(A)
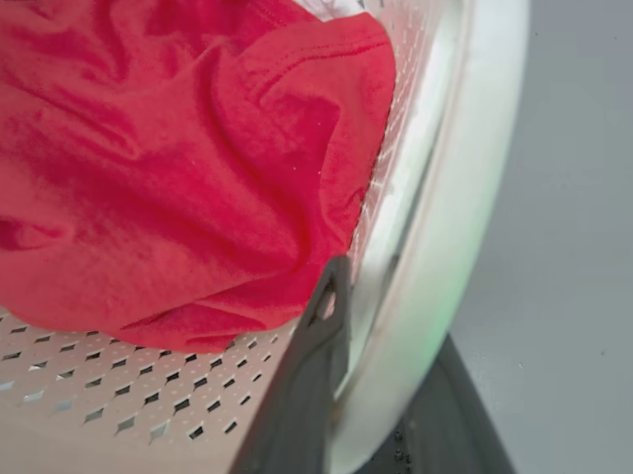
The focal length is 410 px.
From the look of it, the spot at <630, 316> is 0.282 meters from the camera.
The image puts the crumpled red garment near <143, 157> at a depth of 0.181 meters.
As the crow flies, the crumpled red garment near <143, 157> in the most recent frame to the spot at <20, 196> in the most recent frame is 0.053 meters.
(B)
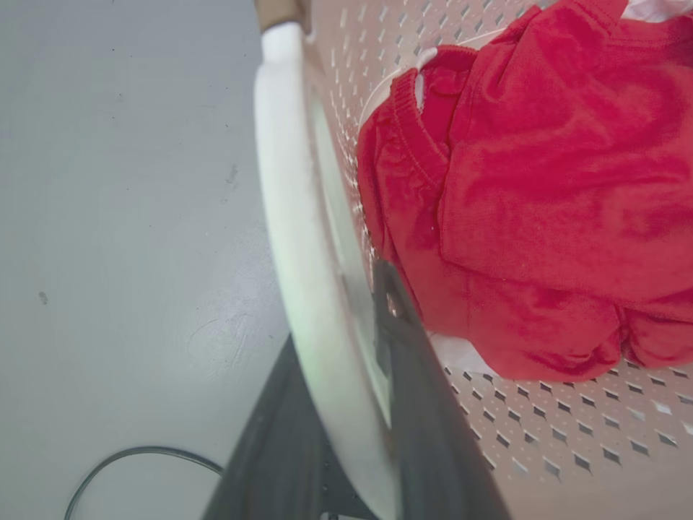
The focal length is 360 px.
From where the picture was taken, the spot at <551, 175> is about 0.195 meters away.
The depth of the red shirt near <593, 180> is 0.189 meters.
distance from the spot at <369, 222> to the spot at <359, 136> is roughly 0.058 meters
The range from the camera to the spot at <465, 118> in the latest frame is 0.217 meters.
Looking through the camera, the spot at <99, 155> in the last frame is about 0.363 meters away.
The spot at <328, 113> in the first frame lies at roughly 0.180 meters from the camera.
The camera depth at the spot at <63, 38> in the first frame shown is 0.203 meters.
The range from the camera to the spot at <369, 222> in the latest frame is 0.231 meters.
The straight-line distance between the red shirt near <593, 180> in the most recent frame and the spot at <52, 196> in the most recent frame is 0.481 meters.
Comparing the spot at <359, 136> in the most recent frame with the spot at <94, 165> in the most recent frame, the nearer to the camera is the spot at <359, 136> in the most recent frame.
